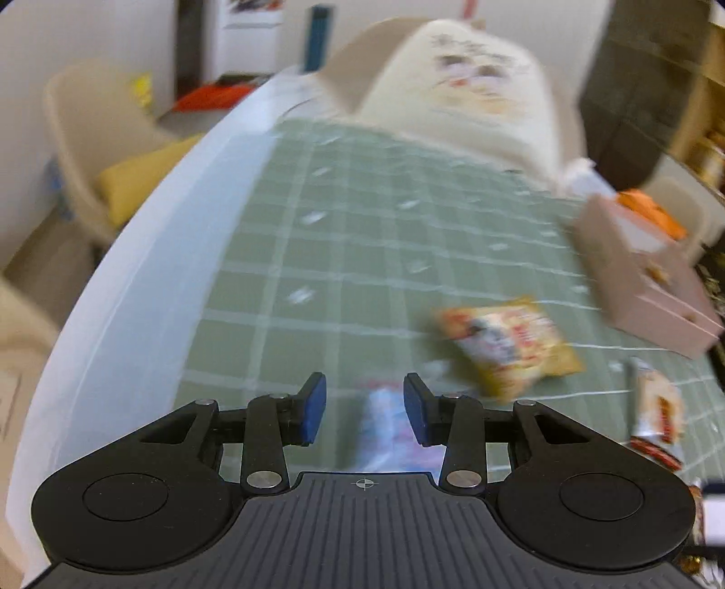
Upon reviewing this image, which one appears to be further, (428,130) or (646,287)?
(428,130)

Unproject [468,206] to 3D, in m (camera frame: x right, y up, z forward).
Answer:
(0.126, 0.112, 0.385)

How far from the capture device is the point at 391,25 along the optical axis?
1.871 ft

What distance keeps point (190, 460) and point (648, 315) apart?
40.2cm

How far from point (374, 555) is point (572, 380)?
0.261m

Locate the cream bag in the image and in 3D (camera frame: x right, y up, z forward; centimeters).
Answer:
[471,95], at (18.1, 34.2, 47.4)

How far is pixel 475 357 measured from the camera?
0.711ft

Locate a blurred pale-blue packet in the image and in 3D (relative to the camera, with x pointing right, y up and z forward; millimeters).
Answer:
(392, 426), at (16, -71, 181)

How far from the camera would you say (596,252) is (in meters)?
0.349

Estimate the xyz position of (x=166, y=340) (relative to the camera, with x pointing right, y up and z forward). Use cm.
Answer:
(-13.4, -2.7, 20.1)

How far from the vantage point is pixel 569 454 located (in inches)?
2.41

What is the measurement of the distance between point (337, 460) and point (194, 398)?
92 mm

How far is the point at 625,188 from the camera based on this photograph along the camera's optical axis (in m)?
1.218

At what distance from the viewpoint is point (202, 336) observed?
0.685ft

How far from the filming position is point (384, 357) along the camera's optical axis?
0.740ft

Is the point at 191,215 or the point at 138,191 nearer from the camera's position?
the point at 191,215

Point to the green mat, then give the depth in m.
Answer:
(345, 236), 0.303 m

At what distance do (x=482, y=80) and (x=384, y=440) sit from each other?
57.3 cm

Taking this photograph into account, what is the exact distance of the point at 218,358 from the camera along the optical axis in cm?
20.1

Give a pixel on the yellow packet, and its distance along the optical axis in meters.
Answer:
(510,347), 0.207 meters

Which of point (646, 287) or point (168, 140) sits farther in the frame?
point (168, 140)
